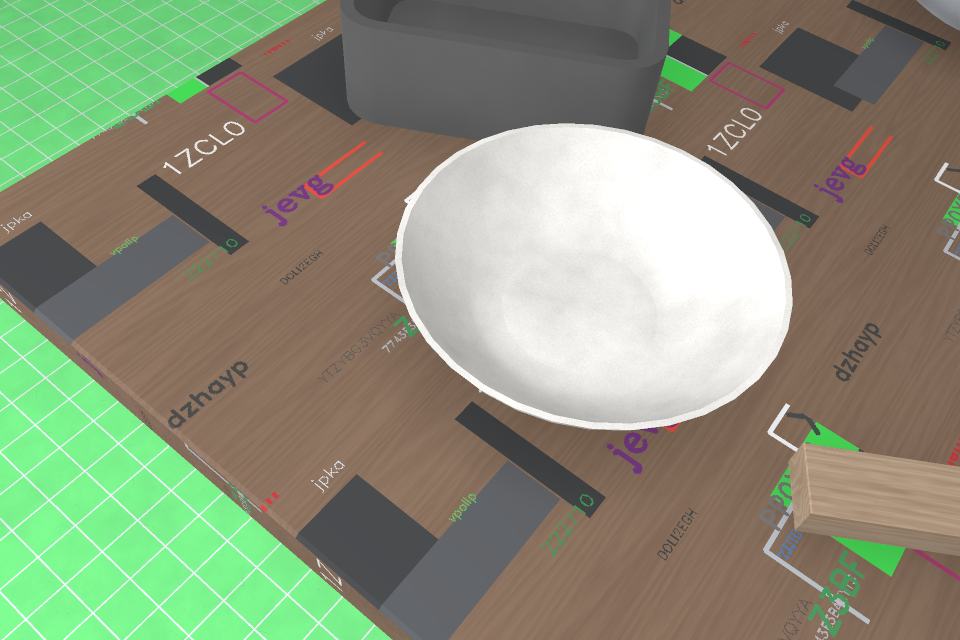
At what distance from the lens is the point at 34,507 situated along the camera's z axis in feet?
3.817

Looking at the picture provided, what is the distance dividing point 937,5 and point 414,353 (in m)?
0.437

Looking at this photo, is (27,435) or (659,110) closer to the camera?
(659,110)

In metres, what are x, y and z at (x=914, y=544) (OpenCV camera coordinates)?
(0.184, 0.095, 0.354)

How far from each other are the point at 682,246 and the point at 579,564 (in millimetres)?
177

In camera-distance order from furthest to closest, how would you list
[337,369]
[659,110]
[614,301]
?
[659,110] → [614,301] → [337,369]

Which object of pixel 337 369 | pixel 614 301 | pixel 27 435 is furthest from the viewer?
pixel 27 435

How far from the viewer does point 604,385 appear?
1.285 feet

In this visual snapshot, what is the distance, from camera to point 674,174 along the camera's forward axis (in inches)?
17.17

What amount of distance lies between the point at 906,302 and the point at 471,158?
0.241 m

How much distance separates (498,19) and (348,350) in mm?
281

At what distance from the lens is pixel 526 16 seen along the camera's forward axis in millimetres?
566

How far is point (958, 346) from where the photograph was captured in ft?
1.395

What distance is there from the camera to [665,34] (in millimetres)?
458

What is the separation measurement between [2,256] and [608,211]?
0.311 m

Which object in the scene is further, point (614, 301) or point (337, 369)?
point (614, 301)

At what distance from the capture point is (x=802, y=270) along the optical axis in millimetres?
449

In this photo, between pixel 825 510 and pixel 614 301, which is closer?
pixel 825 510

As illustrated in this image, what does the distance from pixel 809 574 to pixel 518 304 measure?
0.584ft

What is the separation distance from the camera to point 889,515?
346 millimetres

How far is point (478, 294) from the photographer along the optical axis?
0.418m

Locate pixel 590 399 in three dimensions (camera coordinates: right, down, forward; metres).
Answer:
(0.050, 0.036, 0.382)

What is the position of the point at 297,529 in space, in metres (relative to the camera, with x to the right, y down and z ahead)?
(-0.075, 0.086, 0.345)
